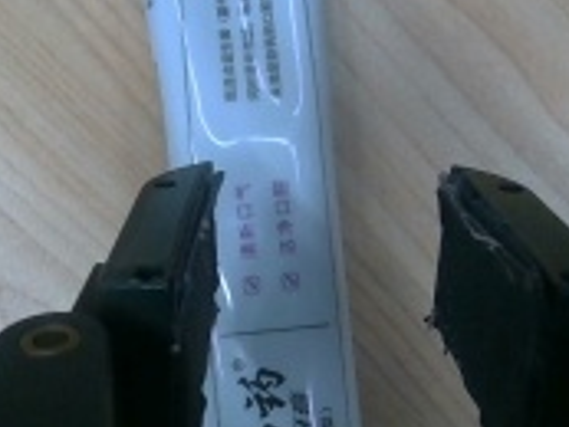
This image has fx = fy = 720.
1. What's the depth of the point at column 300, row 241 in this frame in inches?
5.0
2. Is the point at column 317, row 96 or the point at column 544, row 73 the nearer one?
point at column 317, row 96
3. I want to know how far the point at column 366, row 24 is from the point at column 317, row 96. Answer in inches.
1.3
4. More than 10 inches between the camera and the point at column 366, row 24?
Nope.
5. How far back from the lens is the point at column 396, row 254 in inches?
6.0
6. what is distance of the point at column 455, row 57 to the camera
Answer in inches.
6.2
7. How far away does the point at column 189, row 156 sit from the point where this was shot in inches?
5.2
